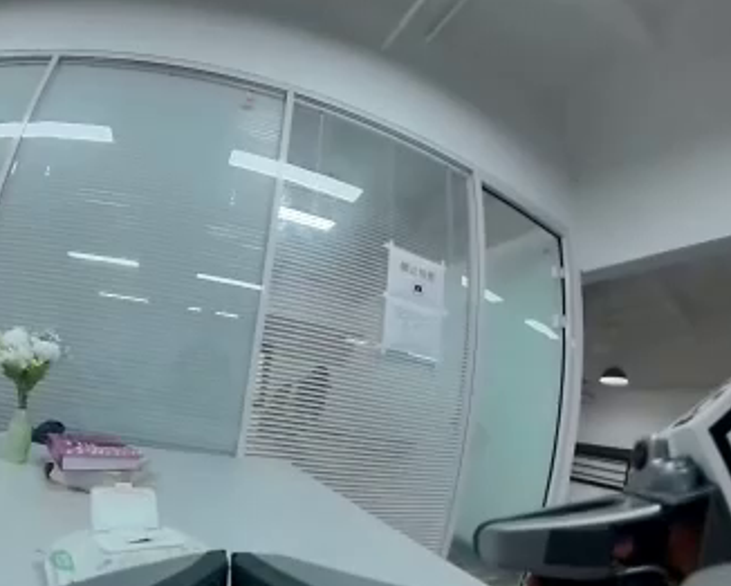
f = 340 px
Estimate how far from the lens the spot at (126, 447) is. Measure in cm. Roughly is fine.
Roughly 52 centimetres.
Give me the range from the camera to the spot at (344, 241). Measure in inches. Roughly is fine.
Roughly 60 inches.
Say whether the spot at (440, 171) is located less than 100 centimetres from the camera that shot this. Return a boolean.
False
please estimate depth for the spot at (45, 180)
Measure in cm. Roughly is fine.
Roughly 94 centimetres.
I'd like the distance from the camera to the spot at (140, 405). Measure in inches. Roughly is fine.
Roughly 36 inches.
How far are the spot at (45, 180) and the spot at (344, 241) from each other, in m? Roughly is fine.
Roughly 1.25 metres.
